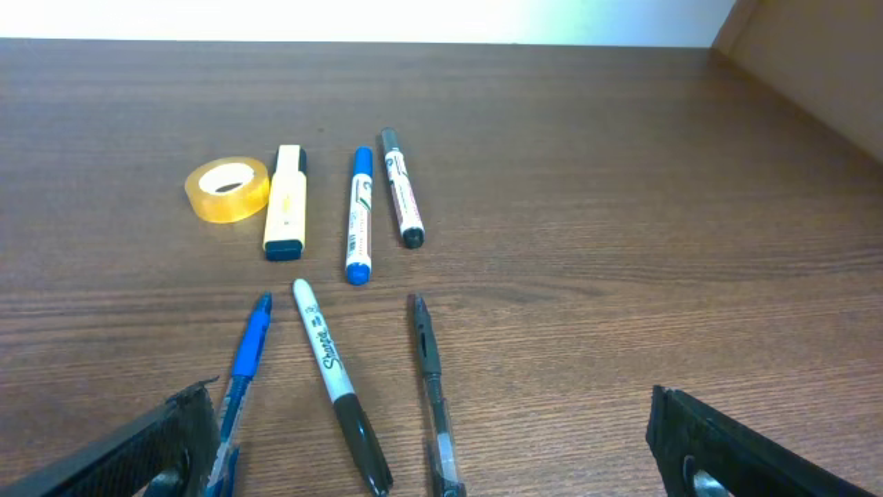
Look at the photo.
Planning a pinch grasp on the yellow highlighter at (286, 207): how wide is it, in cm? ~2.5 cm
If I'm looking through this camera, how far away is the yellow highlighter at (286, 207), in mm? ~311 mm
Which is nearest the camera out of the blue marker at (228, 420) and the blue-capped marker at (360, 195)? The blue marker
